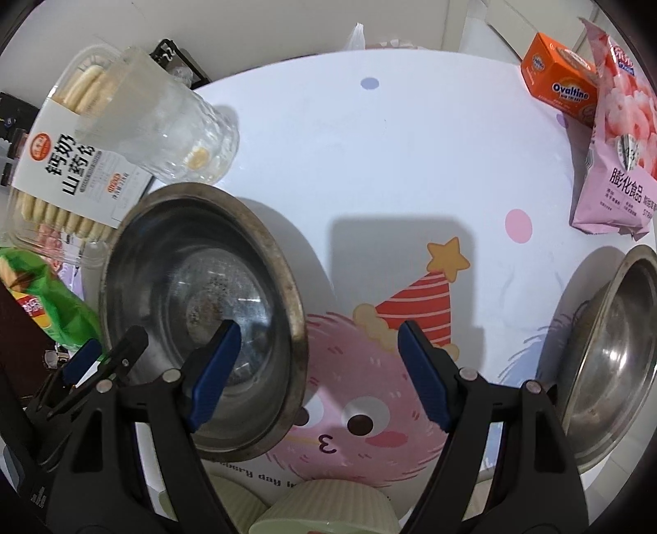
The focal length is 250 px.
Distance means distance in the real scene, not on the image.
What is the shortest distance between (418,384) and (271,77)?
0.256m

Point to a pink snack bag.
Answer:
(615,156)

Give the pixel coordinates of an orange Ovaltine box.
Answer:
(558,82)

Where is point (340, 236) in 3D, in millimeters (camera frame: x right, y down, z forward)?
(15, -14, 162)

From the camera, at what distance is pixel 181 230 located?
0.530ft

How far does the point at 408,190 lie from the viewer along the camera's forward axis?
0.154 meters

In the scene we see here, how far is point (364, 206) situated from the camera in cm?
16.0

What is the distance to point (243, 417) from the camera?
0.469 feet

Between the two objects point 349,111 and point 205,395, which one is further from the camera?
point 349,111

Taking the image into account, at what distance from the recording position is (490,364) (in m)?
0.130

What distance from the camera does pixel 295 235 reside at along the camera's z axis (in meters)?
0.169

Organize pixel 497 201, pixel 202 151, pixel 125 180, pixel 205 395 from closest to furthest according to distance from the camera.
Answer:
pixel 205 395
pixel 497 201
pixel 202 151
pixel 125 180

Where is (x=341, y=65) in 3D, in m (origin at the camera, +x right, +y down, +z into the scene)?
(0.021, -0.168, 0.174)

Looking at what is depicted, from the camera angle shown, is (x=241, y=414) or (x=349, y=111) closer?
(x=241, y=414)

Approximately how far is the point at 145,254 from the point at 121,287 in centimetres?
3.8

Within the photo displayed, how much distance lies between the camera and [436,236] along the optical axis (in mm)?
147

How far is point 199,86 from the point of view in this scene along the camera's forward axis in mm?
707

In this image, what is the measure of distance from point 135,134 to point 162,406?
146 millimetres

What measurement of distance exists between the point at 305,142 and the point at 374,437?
0.221m
